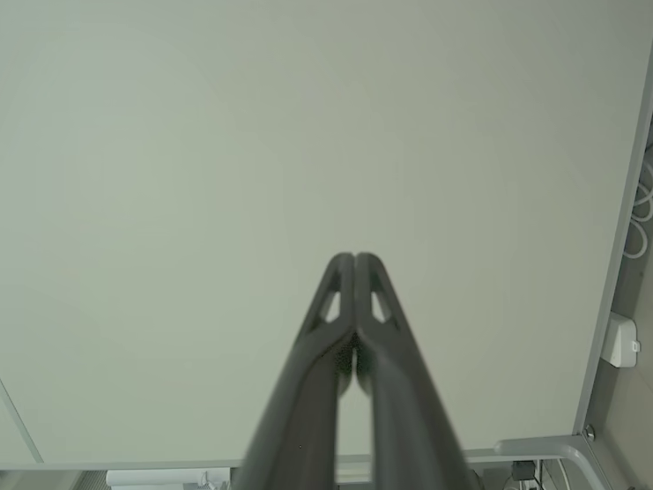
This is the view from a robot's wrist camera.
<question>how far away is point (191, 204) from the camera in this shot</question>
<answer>0.691 meters</answer>
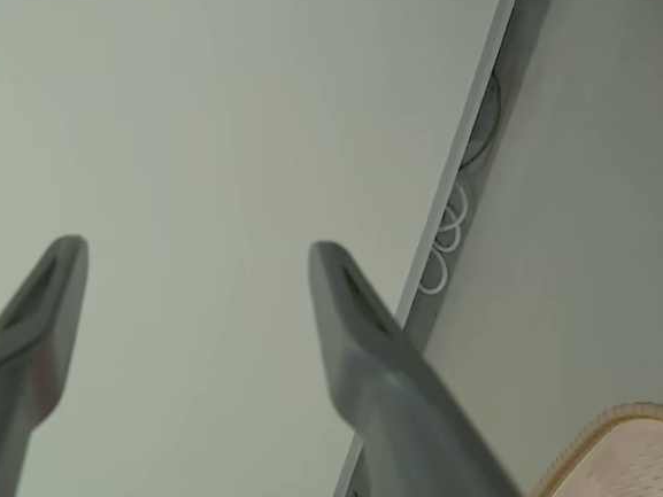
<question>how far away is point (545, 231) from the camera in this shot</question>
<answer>0.726 meters</answer>
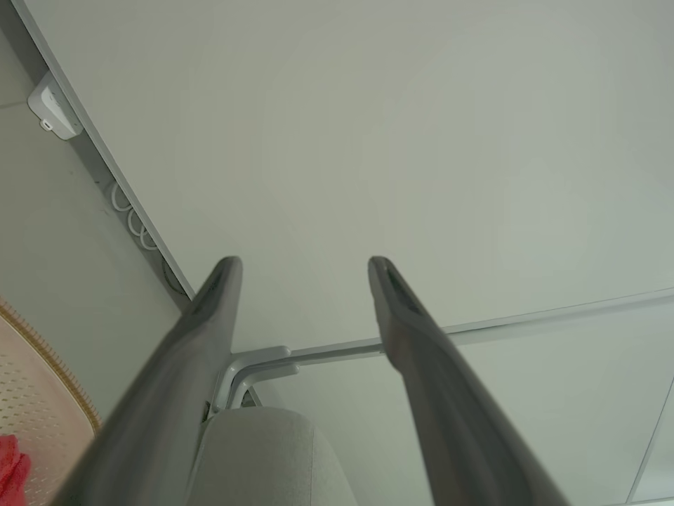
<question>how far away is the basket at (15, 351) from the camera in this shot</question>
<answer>0.345 meters</answer>
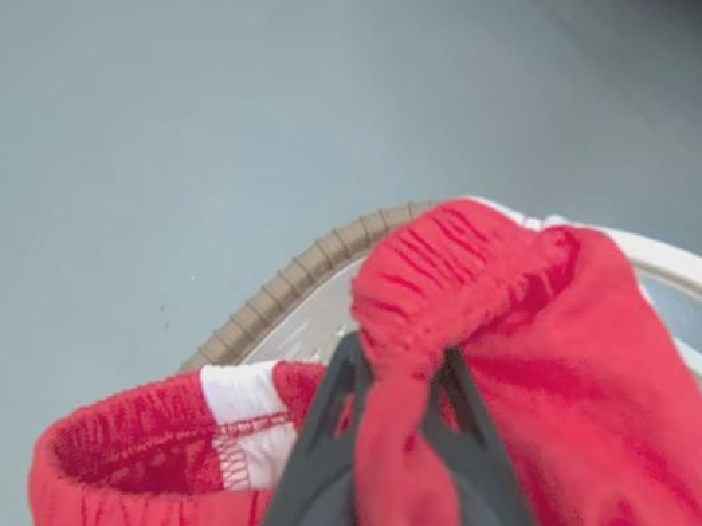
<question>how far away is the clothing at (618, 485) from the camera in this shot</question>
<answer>0.078 meters</answer>
